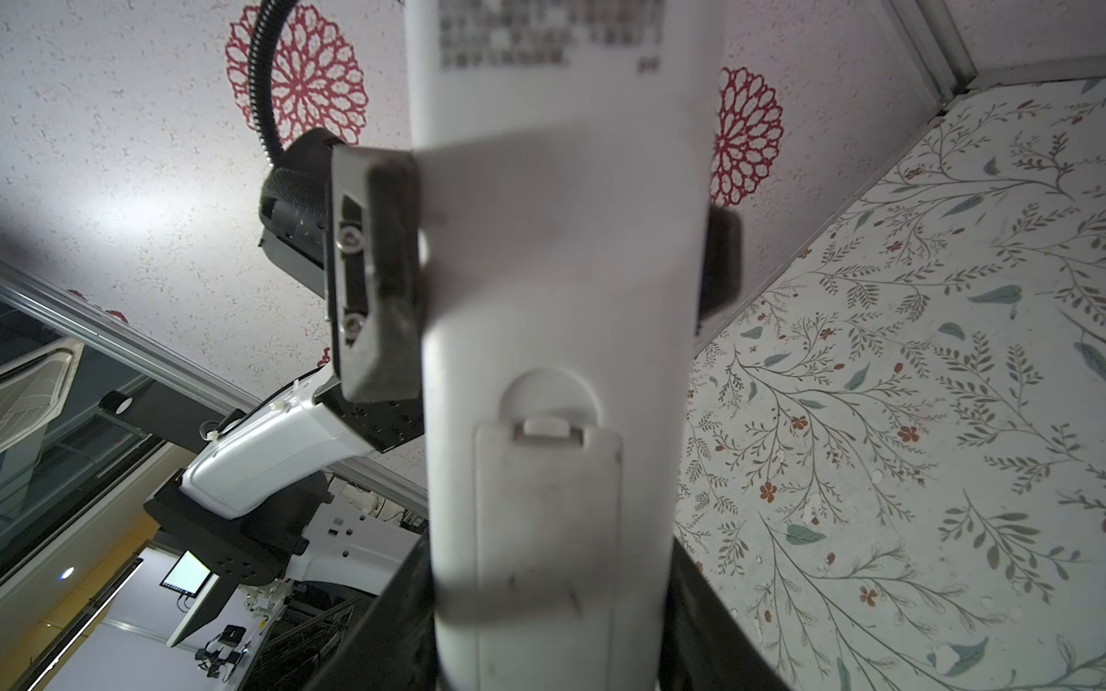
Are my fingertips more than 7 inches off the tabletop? yes
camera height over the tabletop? It's 15 inches up.
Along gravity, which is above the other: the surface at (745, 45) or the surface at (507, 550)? It's the surface at (507, 550).
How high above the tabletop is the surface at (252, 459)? It's 16 inches up.
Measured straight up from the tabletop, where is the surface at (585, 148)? Its height is 15 inches.
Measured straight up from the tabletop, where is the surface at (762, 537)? It's 0 inches up.
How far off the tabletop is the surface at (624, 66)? It's 15 inches up.
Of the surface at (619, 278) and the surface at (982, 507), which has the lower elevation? It's the surface at (982, 507).
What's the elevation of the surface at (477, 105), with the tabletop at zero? Its height is 15 inches.
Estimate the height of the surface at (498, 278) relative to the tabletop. It's 15 inches up.
